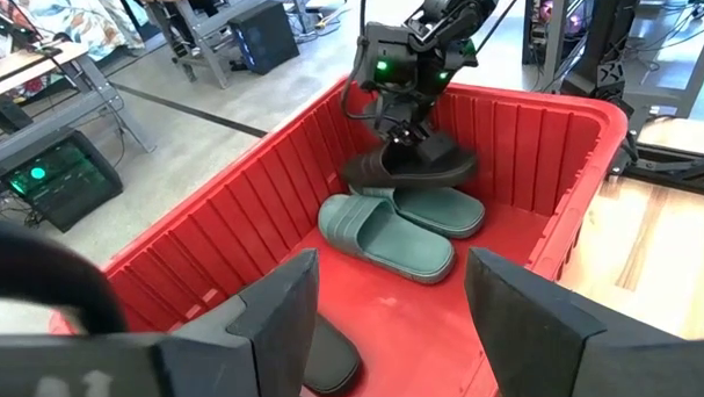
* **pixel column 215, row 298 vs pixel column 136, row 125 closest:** pixel column 215, row 298
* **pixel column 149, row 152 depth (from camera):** 9.6 feet
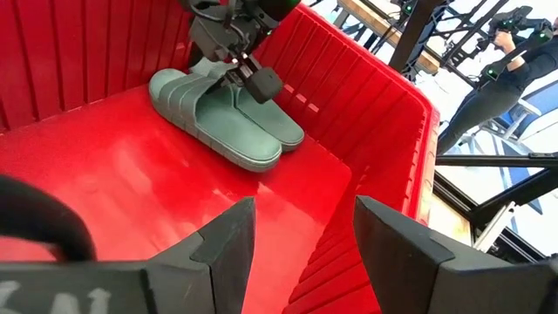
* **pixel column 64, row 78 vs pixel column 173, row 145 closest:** pixel column 64, row 78
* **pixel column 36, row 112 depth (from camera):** 1.1 feet
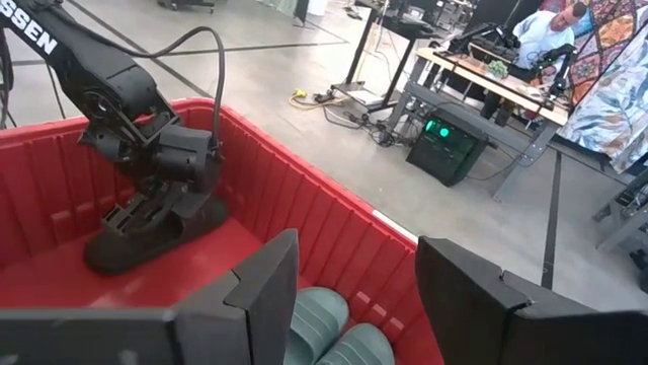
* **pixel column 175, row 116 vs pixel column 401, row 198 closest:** pixel column 175, row 116
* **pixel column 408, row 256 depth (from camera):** 1.5 feet
